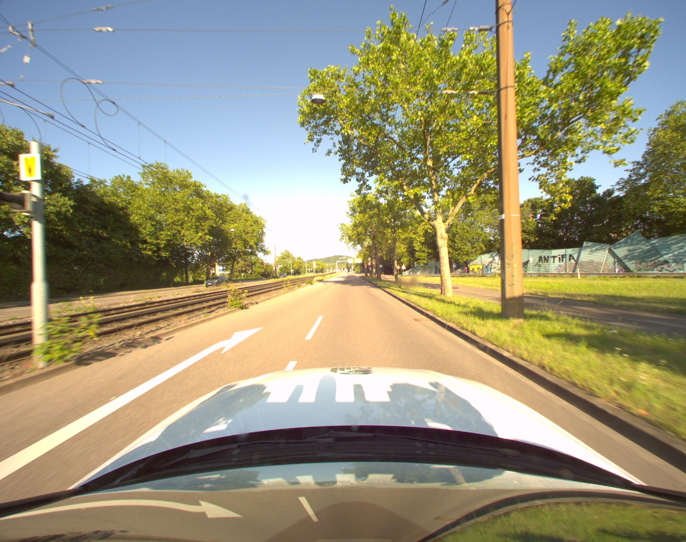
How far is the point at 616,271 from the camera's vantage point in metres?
32.0

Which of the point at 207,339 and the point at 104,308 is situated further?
the point at 104,308

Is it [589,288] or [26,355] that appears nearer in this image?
[26,355]

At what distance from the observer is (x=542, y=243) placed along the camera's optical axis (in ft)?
133

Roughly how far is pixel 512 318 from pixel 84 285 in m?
37.4

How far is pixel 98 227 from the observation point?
92.1 feet

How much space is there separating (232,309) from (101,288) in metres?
29.0

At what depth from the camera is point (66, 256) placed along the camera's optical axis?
78.5ft

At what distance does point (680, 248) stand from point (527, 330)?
38972mm

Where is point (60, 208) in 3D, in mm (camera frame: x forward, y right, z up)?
(22006, -24605, 5141)

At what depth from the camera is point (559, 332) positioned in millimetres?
5169

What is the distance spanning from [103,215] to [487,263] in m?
58.3

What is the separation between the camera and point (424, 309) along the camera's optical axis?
9156mm

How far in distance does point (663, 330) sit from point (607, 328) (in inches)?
53.6

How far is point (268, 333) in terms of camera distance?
6.38 meters

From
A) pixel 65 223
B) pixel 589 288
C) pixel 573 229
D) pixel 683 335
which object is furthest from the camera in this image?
pixel 573 229

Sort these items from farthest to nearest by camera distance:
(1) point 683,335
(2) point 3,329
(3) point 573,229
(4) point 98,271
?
(3) point 573,229
(4) point 98,271
(2) point 3,329
(1) point 683,335

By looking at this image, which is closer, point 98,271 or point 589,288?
point 589,288

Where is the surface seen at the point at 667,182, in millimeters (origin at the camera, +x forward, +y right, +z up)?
(26321, 32792, 8786)

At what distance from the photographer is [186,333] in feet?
21.5

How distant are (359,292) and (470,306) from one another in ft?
33.6

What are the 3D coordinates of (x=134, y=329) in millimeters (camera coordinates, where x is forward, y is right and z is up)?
(7379, -6135, -1706)

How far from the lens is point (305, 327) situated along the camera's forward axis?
7.05 meters
